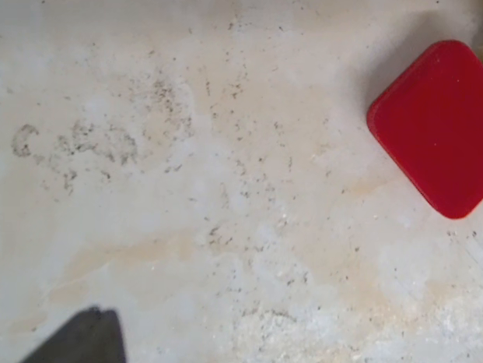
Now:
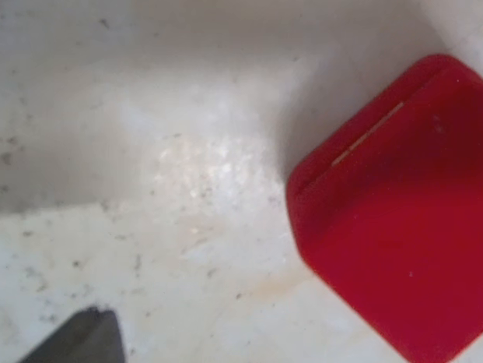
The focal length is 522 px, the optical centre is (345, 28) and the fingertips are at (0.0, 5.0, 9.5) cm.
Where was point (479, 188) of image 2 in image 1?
[467, 98]
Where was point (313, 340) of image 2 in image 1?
[386, 232]
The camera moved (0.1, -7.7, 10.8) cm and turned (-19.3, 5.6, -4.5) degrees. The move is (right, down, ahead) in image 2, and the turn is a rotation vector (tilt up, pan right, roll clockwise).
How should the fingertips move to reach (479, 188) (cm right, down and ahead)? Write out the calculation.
Same point in image 1: (467, 98)
Lens distortion: small
With the camera's turn undone = (467, 98) rotated by (19.3, -5.6, 4.5) degrees = (416, -72)
Parallax in y = -72 - 188 = -260 px
Pixels from centre = -72 - 28 = -100 px
Depth = (focal length · move down - pixels from centre · move ahead) / parallax = (522 · (-7.7) - (-100) · 10.8) / (-260) = (-4019.4 - (-1080)) / (-260) = -2939.4 / (-260) = 11.3 cm
Right of the camera ≈ 2.9 cm
Down from the camera ≈ 3.2 cm
Offset = (right, down, depth) - fingertips = (2.9, 3.2, 11.3) - (0.0, 5.0, 9.5) = (2.9, -1.8, 1.8) cm
Between the fingers? no
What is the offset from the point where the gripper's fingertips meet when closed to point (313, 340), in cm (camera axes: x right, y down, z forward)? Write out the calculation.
Same point in image 1: (386, 232)
Lens distortion: small
With the camera's turn undone = (386, 232) rotated by (19.3, -5.6, 4.5) degrees = (325, 47)
Parallax in y = 47 - 340 = -293 px
Pixels from centre = 47 - 28 = 19 px
Depth = (focal length · move down - pixels from centre · move ahead) / parallax = (522 · (-7.7) - 19 · 10.8) / (-293) = (-4019.4 - 205.2) / (-293) = -4224.6 / (-293) = 14.4 cm
Right of the camera ≈ -0.9 cm
Down from the camera ≈ 8.0 cm
Offset = (right, down, depth) - fingertips = (-0.9, 8.0, 14.4) - (0.0, 5.0, 9.5) = (-0.9, 3.0, 4.9) cm
Between the fingers? no
